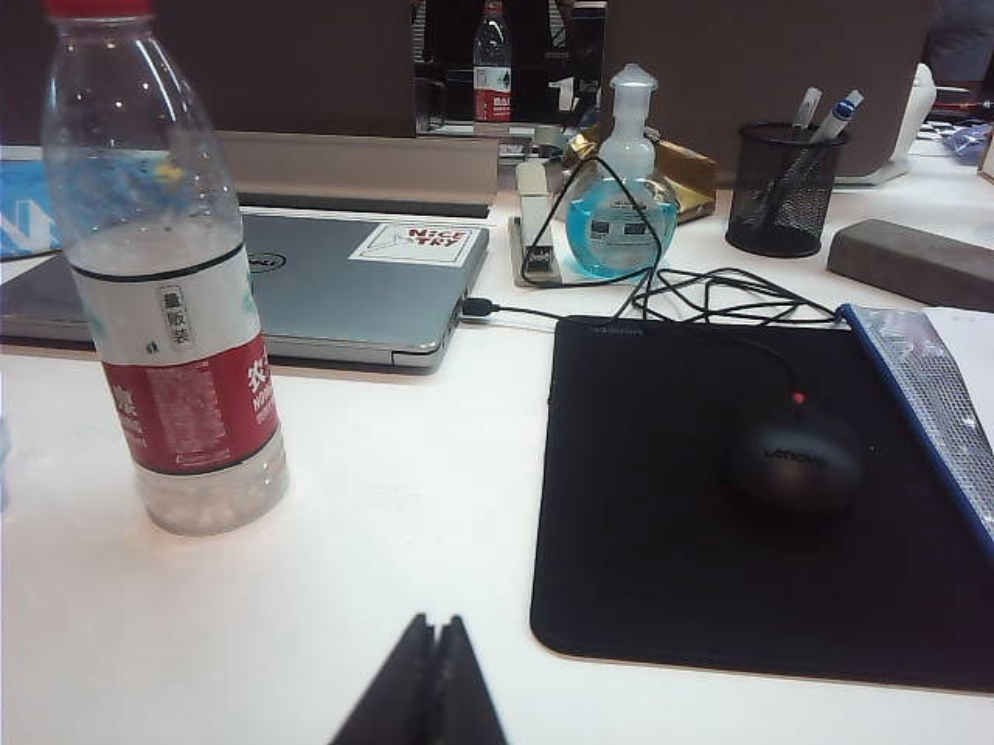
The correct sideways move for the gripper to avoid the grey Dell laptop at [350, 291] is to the right.
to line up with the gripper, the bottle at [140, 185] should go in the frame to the right.
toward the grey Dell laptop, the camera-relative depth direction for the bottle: farther
